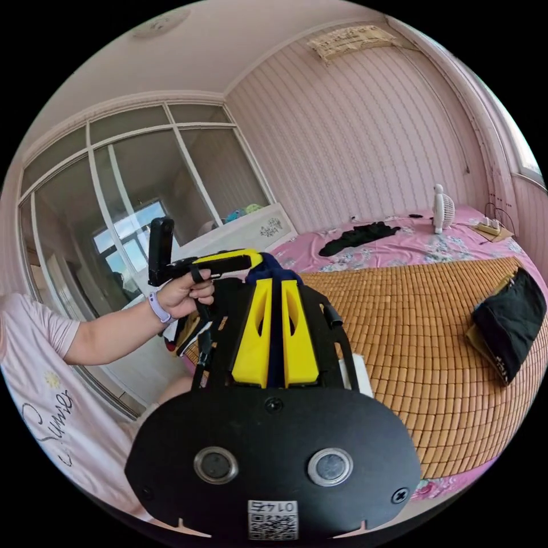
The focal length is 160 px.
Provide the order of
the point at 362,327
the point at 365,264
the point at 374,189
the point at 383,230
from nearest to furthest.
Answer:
1. the point at 362,327
2. the point at 365,264
3. the point at 383,230
4. the point at 374,189

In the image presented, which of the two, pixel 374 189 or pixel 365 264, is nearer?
pixel 365 264

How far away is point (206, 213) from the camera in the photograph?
1573 mm

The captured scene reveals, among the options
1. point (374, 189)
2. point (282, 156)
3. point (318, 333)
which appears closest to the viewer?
point (318, 333)

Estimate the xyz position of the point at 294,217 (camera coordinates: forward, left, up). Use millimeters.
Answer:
(2177, -287, 881)

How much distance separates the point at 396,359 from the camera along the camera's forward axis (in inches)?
14.05

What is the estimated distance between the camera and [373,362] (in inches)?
15.55

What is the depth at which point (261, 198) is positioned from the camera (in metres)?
2.159

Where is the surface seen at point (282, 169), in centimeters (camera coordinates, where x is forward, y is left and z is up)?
(183.6, -10.1, 144.2)

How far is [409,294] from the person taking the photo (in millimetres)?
528

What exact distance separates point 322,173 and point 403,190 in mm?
935

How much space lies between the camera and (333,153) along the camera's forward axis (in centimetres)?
138.4

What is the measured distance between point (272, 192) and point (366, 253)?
1.708 metres

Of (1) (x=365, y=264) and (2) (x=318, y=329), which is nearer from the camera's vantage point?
(2) (x=318, y=329)

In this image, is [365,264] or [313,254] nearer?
[365,264]

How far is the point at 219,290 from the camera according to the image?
100.7 centimetres

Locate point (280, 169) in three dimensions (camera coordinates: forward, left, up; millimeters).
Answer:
(1848, -78, 1450)

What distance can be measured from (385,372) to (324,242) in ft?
4.396

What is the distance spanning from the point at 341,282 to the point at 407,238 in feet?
2.085

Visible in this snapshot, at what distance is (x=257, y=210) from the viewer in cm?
186.5

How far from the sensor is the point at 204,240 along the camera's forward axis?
139.8 cm

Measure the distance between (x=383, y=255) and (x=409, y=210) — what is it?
1.034m

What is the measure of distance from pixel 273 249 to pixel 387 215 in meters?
1.400
